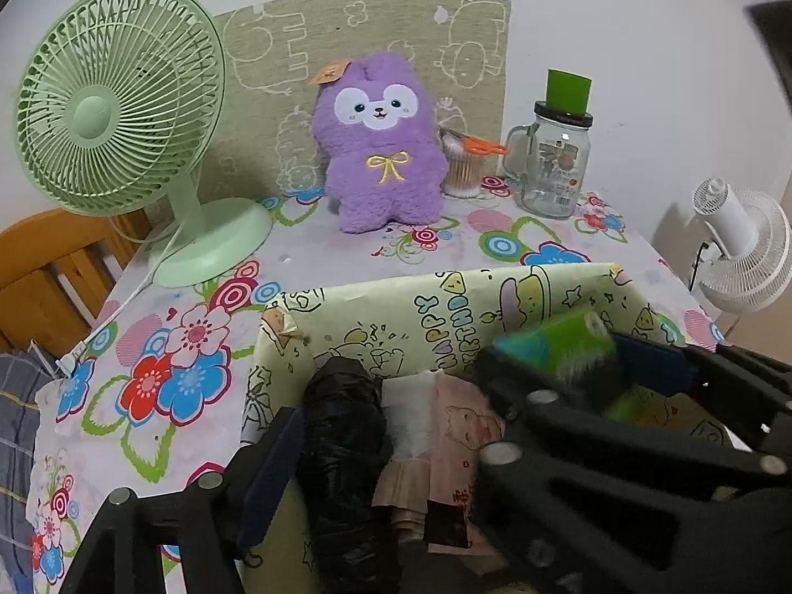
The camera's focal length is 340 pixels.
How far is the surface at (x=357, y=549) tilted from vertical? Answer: ~86 degrees.
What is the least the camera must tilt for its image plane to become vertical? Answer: ~43 degrees.
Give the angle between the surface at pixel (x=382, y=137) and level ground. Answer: ~57 degrees.
